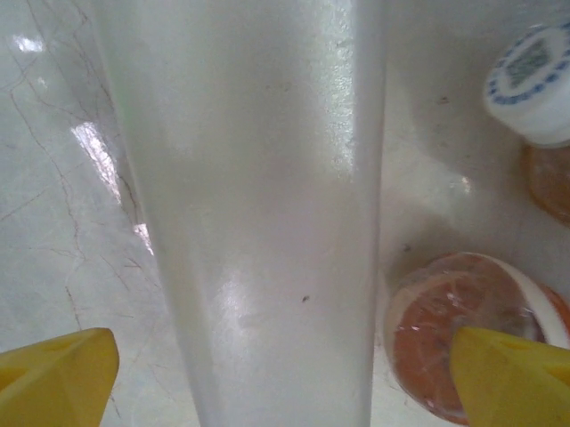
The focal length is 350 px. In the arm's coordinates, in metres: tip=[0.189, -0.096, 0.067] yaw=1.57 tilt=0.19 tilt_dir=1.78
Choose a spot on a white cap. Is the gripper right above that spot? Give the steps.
White cap: pixel (527, 84)
Where the gripper would land: (259, 260)
Error right in the picture ≈ 0.070 m
Error up in the picture ≈ 0.064 m
Picture right, in the arm's axes = (cos(yaw), sin(yaw)) = (cos(1.57), sin(1.57)) = (0.001, 1.000)
Picture up, in the arm's axes = (-sin(yaw), cos(yaw)) = (-1.000, 0.001)
Move = error right * picture right + error up * picture up = 0.070 * (0.001, 1.000) + 0.064 * (-1.000, 0.001) = (-0.064, 0.070) m
Target = tip + move = (0.189, -0.096) + (-0.064, 0.070) = (0.125, -0.026) m
Distance to move = sqrt((-0.064)^2 + 0.070^2) = 0.095 m
Lined up (within 0.02 m)? 0.095 >= 0.02, so no
